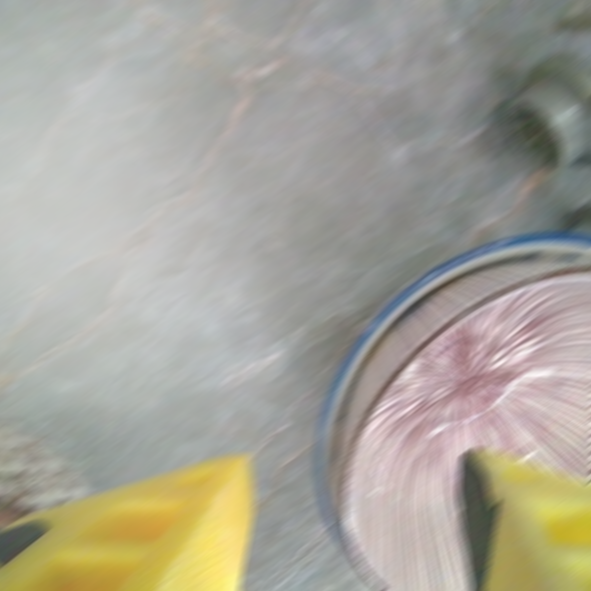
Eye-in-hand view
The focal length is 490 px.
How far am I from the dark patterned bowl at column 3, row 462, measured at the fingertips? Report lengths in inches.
About 3.3 inches

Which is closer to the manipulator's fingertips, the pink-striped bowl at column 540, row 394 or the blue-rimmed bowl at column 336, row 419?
The blue-rimmed bowl

